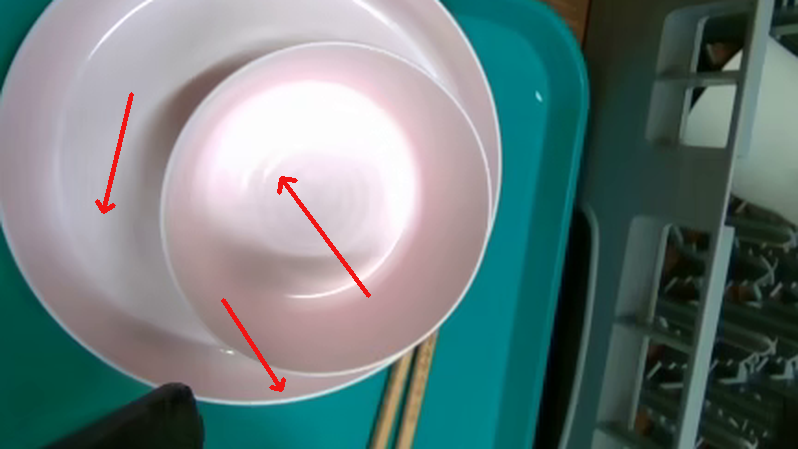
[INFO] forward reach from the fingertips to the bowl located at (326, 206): 15.7 centimetres
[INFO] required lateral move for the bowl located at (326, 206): left
